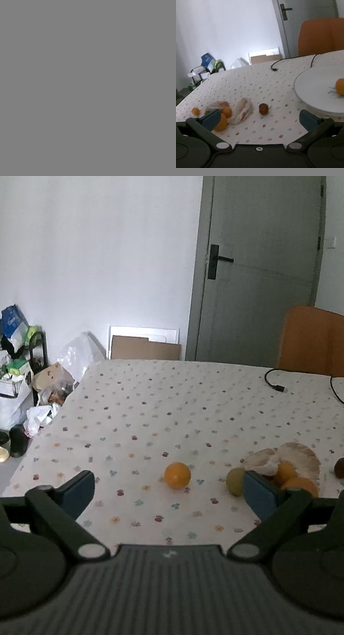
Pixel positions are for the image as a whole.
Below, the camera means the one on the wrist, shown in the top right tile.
the dark red fruit seen at x=263, y=108 est. width: 2 cm
distance the dark red fruit seen at x=263, y=108 to the white plate seen at x=314, y=87: 14 cm
depth to the white plate seen at x=314, y=87: 29 cm
